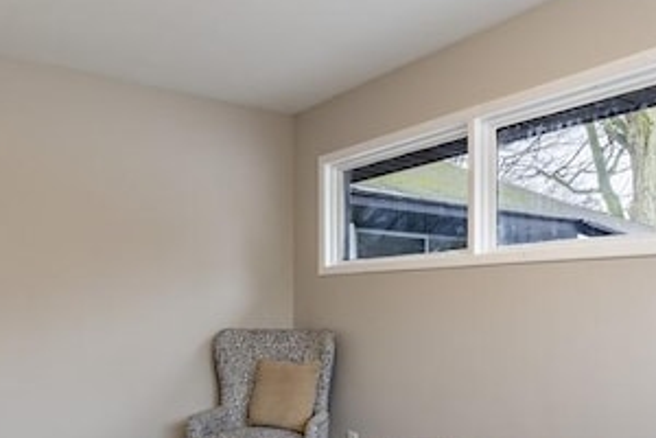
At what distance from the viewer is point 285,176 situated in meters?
4.22

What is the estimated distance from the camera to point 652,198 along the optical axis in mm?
2480

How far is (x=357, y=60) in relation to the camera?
11.2 ft

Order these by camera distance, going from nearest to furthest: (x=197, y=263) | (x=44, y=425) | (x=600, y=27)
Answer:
(x=600, y=27) → (x=44, y=425) → (x=197, y=263)

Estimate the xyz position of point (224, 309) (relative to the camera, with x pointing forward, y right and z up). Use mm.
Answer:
(3827, -632, -562)

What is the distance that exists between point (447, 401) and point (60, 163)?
2.31 m

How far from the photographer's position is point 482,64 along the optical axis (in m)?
3.07

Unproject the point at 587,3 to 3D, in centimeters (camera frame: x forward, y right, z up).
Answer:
(266, 101, 82)

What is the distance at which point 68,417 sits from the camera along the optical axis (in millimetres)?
3192

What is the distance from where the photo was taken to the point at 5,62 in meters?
3.28

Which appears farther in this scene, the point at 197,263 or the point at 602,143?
the point at 197,263

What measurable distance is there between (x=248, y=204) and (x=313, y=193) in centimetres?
41

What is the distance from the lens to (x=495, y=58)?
301cm

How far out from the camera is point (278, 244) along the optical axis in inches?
163

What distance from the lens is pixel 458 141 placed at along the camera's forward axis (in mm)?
3291

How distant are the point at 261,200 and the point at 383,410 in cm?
154

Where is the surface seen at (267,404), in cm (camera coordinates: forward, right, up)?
(354, -35, -106)

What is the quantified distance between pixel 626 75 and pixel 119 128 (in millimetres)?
2493

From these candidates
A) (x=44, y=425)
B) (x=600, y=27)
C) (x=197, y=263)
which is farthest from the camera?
(x=197, y=263)

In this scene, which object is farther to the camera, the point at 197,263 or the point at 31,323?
the point at 197,263

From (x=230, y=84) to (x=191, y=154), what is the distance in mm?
464

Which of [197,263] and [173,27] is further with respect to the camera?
[197,263]

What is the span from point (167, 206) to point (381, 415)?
1.68 metres
